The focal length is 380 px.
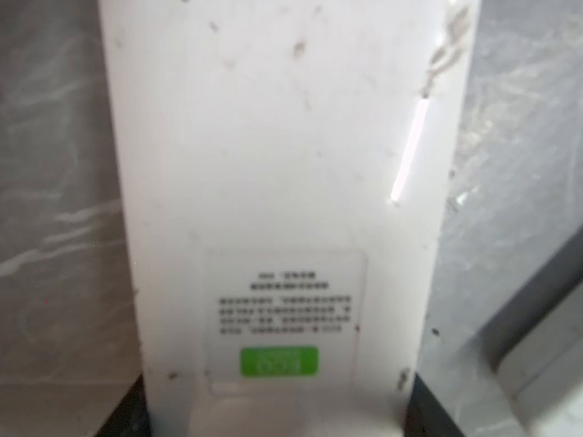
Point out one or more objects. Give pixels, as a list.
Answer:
- white remote control (290,131)

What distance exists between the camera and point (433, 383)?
0.10 meters

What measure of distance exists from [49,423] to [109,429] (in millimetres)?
45

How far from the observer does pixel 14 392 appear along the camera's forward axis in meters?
0.10

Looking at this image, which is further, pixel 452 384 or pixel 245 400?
pixel 452 384

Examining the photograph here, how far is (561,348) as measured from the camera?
0.298 ft

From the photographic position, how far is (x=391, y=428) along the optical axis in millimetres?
83

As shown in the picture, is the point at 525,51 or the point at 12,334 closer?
the point at 525,51

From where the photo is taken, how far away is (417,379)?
9.1 cm

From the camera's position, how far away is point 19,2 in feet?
0.21

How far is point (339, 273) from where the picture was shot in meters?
0.07

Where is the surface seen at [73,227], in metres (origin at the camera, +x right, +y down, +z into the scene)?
(-0.048, 0.001, 0.082)

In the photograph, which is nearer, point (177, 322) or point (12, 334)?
point (177, 322)

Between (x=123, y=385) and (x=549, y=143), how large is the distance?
11.2 centimetres

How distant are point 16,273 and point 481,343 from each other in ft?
0.37

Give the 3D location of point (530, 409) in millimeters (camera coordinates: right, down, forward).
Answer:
(53, 39, 92)

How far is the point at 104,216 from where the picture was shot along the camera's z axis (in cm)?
8.1

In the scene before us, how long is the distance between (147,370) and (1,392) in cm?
5.7
